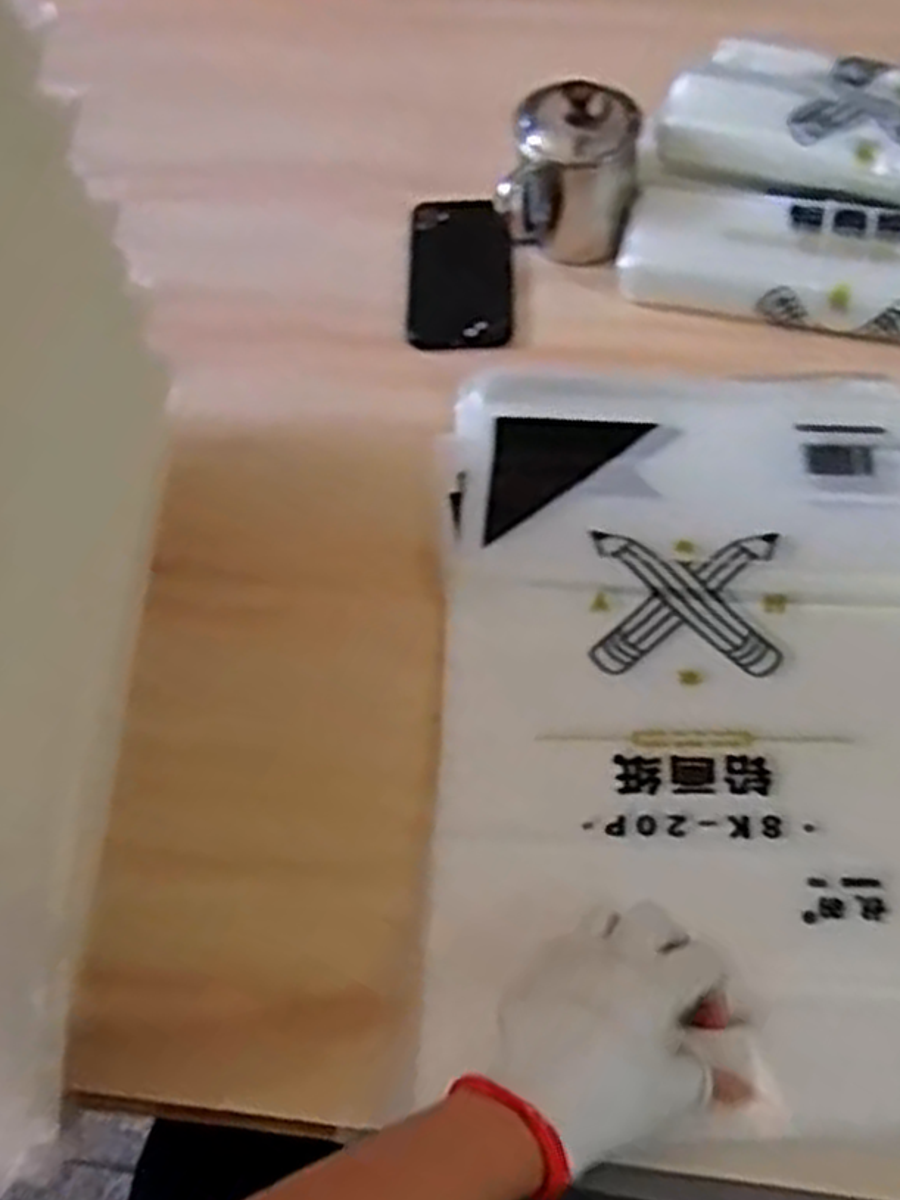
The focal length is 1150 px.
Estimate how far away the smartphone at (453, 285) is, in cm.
84.8
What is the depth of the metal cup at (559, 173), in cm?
82.9
